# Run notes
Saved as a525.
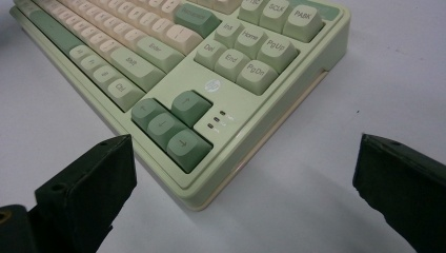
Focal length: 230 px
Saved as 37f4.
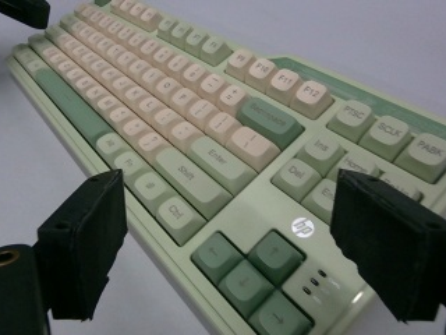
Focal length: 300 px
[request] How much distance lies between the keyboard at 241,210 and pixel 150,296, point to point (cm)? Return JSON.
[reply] {"estimate_cm": 6.6}
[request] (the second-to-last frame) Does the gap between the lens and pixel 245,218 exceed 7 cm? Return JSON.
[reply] {"estimate": true}
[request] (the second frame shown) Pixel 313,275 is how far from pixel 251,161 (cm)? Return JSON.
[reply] {"estimate_cm": 6.4}
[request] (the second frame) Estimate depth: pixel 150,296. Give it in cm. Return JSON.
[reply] {"estimate_cm": 15.5}
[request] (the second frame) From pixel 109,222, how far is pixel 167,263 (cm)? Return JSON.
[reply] {"estimate_cm": 7.1}
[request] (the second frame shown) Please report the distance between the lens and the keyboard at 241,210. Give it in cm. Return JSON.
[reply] {"estimate_cm": 15.4}
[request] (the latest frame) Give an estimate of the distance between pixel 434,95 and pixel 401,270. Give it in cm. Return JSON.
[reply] {"estimate_cm": 18.9}
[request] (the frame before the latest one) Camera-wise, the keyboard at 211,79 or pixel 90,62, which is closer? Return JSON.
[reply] {"estimate": "keyboard at 211,79"}
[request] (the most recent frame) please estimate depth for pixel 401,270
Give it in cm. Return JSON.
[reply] {"estimate_cm": 7.1}
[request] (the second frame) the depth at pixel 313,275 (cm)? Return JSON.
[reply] {"estimate_cm": 13.2}
